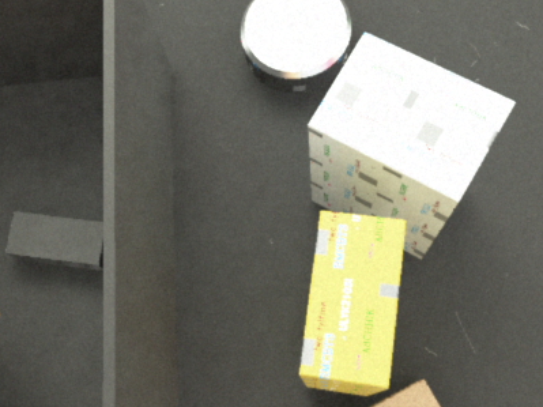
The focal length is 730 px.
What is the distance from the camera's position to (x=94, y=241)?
0.538 meters

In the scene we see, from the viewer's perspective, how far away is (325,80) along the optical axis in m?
0.579

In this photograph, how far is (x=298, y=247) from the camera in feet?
1.818

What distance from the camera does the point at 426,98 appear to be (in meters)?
0.415

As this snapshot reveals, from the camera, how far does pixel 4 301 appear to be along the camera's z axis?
21.83 inches

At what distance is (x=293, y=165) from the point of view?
57.2cm
